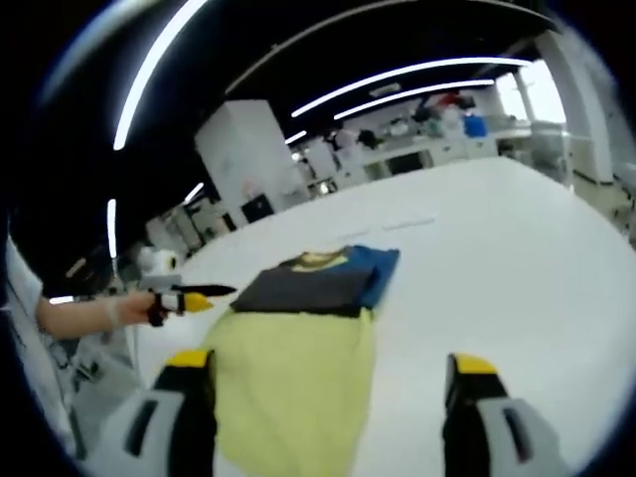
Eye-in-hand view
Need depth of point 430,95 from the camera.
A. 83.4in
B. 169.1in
B

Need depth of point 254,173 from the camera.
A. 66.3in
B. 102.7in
B

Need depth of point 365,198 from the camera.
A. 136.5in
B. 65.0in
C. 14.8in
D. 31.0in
D

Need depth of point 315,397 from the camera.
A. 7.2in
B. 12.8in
A

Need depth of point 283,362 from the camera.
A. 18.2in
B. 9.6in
B

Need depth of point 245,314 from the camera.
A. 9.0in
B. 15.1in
B

